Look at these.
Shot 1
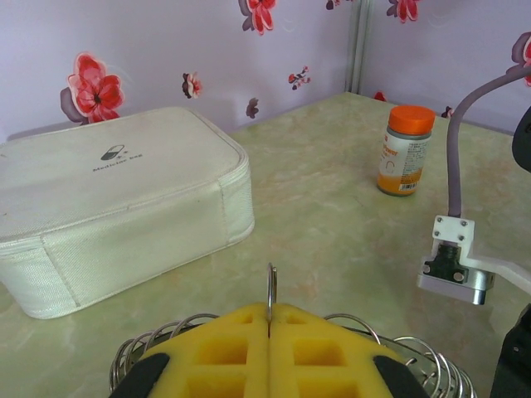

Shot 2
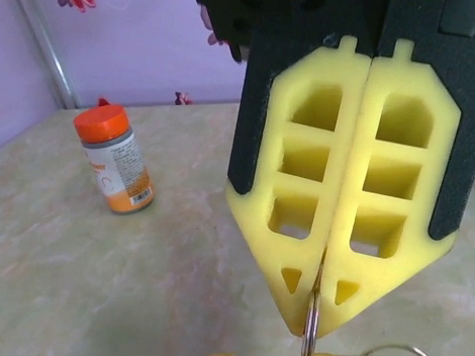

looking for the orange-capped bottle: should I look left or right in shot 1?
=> right
